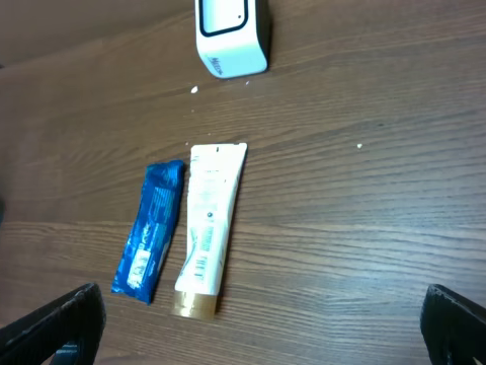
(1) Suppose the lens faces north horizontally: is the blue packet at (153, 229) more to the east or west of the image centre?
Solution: West.
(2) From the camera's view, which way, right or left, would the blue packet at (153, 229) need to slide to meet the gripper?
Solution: Right.
